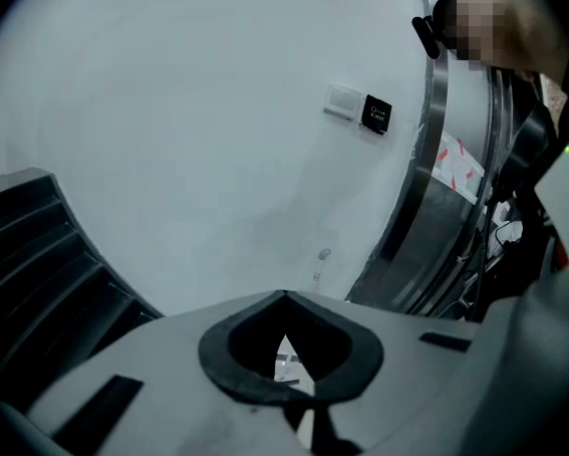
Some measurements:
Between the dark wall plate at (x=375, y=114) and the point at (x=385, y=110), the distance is 3.8 centimeters.
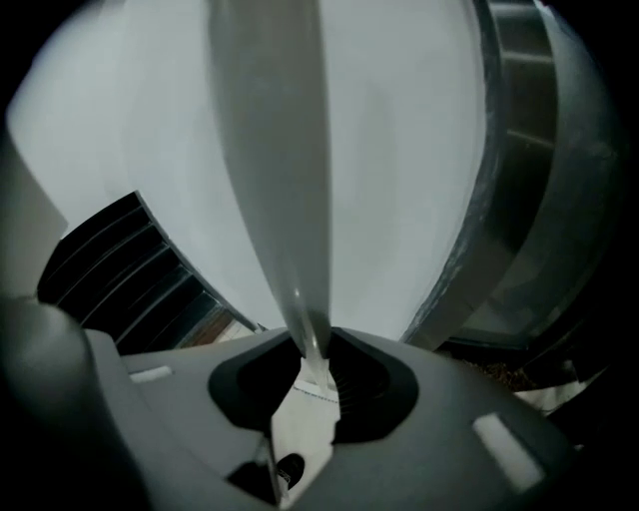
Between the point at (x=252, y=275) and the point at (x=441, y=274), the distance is 49.1 centimeters.
